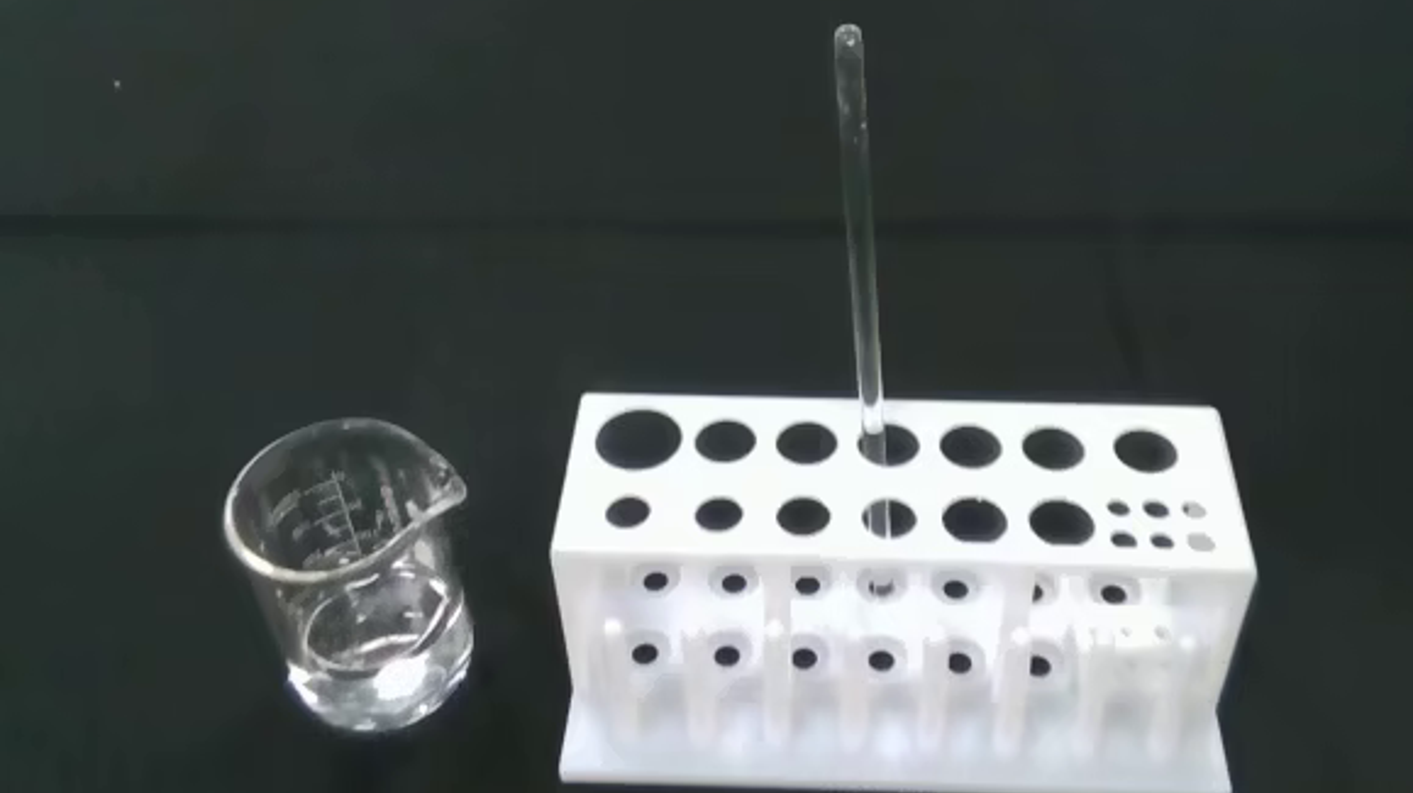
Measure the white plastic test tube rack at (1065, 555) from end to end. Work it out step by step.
Real size ≈ 22.5 cm
Edge pixels: (556, 583), (1246, 606)
Apparent size = √((1246 - 556)² + (606 - 583)²) = 690 px
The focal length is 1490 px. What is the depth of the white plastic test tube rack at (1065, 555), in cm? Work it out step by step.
Depth = focal length · real size / apparent size = 1490 · 22.5 / 690 = 48.6 cm
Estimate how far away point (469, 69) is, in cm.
85.1
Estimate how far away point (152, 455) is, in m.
0.64
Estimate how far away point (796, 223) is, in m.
0.75
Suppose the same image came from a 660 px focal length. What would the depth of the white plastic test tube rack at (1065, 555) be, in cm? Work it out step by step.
Depth = focal length · real size / apparent size = 660 · 22.5 / 690 = 21.5 cm
